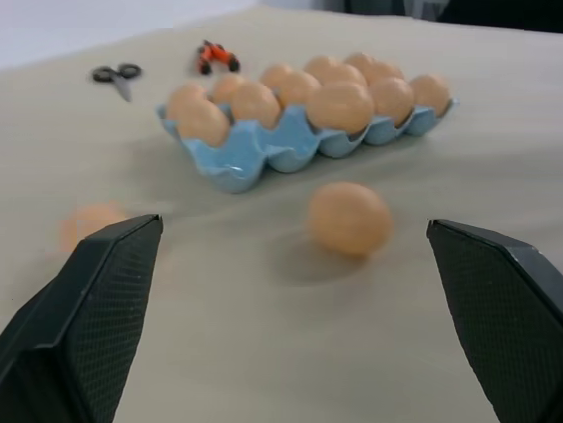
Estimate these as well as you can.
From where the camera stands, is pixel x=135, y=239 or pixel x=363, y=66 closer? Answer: pixel x=135, y=239
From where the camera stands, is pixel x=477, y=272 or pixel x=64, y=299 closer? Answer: pixel x=64, y=299
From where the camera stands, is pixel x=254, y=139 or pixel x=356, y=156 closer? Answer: pixel x=254, y=139
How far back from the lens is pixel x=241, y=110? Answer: 11.8 inches
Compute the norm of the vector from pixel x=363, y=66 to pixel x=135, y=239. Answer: 12.9 inches
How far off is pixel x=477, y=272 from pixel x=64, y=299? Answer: 3.0 inches
